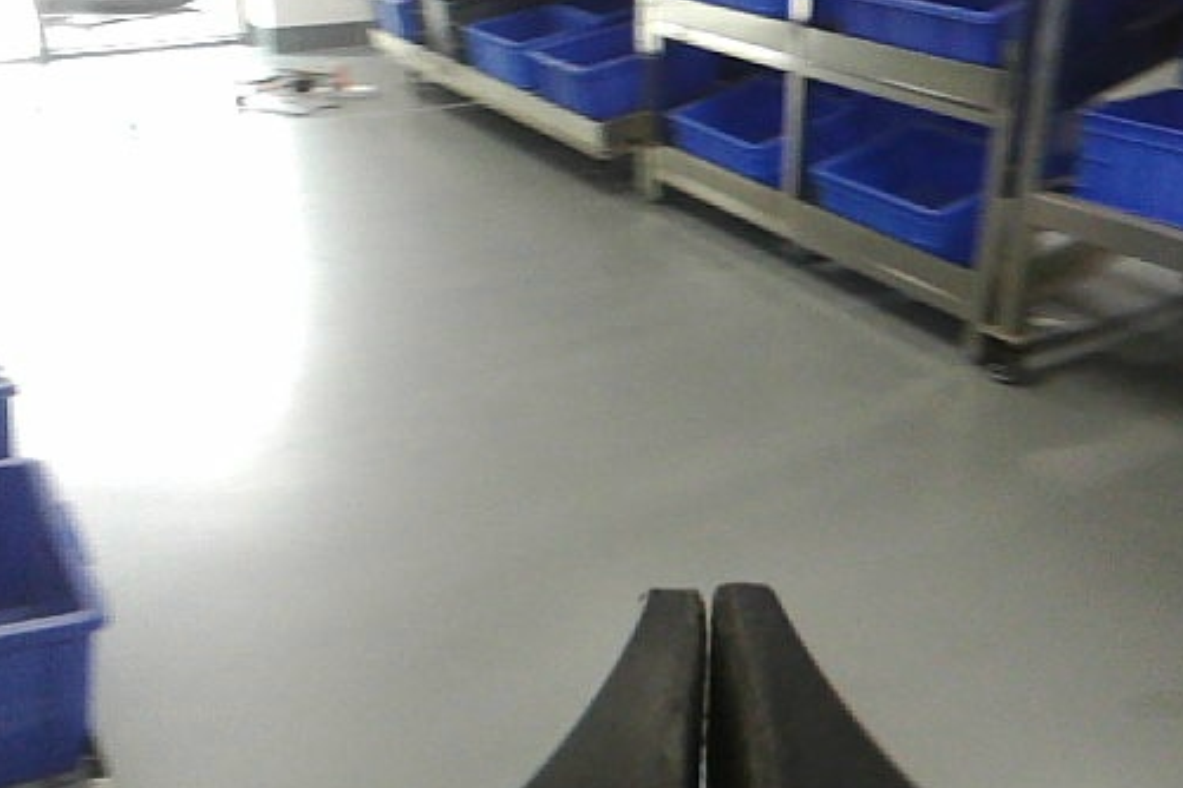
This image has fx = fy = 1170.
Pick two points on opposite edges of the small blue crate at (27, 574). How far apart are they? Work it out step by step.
Actual size ≈ 32.7 cm
Endpoints: (27, 463), (27, 779)
Size in the image = 779 - 463 = 316 px
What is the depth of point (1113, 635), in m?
1.62
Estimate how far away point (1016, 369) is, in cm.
232.9
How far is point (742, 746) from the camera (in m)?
0.09
